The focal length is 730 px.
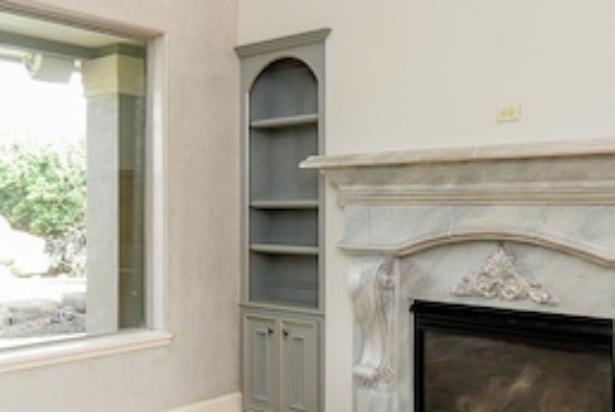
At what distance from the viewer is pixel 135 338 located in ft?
13.5

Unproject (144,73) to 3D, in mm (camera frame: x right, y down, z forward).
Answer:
(-956, -779, 4265)

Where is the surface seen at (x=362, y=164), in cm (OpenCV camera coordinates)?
(28, -21, 372)

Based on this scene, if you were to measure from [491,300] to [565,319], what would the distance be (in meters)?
0.34

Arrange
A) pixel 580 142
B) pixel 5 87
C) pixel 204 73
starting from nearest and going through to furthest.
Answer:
pixel 580 142 < pixel 5 87 < pixel 204 73

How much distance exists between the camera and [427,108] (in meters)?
3.73

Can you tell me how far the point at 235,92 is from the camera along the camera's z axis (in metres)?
4.60

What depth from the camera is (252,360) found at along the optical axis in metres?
4.56

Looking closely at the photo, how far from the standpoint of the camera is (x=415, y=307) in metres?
3.76

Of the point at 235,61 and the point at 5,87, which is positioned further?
the point at 235,61

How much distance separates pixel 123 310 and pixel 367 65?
195 cm

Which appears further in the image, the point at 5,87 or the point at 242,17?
the point at 242,17

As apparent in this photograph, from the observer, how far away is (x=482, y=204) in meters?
3.43

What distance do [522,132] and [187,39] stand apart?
2.05 metres

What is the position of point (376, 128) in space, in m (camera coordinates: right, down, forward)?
(0.37, -0.42, 3.92)

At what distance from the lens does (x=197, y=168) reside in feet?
14.4

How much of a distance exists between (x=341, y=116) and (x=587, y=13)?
1.38m

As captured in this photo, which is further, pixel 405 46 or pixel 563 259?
pixel 405 46

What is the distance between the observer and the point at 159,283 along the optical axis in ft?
14.0

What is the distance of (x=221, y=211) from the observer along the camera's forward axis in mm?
4527

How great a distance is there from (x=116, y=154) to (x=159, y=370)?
1261mm

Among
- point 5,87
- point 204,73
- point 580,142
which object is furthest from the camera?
point 204,73

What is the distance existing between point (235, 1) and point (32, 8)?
1365 millimetres
